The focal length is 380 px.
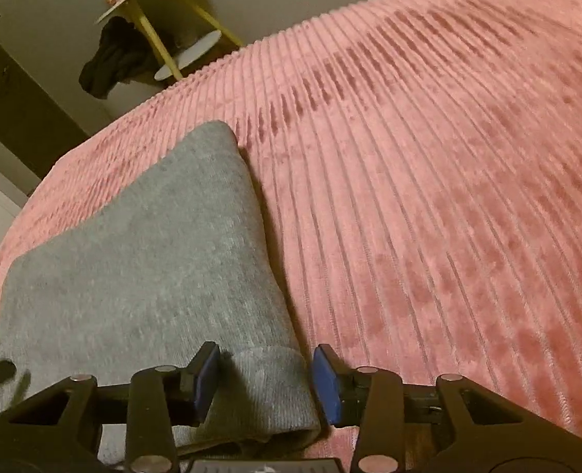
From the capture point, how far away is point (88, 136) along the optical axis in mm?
2530

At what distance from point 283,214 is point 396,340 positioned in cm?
11.6

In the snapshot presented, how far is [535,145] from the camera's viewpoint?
0.181 meters

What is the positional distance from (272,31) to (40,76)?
66.46 inches

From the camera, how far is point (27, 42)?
187.5 centimetres

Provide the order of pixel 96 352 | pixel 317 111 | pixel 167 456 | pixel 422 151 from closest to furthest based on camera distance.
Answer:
pixel 167 456
pixel 96 352
pixel 422 151
pixel 317 111

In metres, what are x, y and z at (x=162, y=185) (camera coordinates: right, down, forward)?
(-0.087, -0.035, 0.251)

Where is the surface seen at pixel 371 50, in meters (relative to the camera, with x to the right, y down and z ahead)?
(0.076, -0.173, 0.322)

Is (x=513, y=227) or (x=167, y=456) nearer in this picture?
(x=167, y=456)

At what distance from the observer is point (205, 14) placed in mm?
1621

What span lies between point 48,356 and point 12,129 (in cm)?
313.8

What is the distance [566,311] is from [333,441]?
0.359ft

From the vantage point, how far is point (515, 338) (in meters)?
0.134

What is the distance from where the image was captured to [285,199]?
253mm

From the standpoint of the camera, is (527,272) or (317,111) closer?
(527,272)

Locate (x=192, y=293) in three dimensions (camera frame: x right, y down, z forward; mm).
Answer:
(-45, 26, 171)

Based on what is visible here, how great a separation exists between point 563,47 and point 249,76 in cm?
33.1

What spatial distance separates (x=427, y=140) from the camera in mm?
223

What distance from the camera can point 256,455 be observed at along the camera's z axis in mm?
127

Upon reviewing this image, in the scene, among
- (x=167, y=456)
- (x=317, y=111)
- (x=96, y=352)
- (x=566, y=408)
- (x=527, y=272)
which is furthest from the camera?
(x=317, y=111)

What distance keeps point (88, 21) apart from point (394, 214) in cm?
233.9

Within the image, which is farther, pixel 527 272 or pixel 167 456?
pixel 527 272

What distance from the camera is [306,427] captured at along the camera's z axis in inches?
4.82
